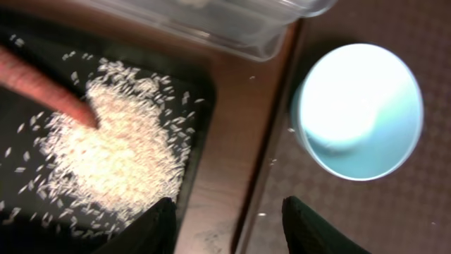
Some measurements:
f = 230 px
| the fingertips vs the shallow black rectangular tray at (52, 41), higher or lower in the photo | lower |
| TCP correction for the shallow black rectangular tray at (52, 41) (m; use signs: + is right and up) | (-0.158, +0.052) |
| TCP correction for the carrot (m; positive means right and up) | (-0.165, +0.027) |
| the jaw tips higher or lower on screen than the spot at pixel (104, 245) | higher |
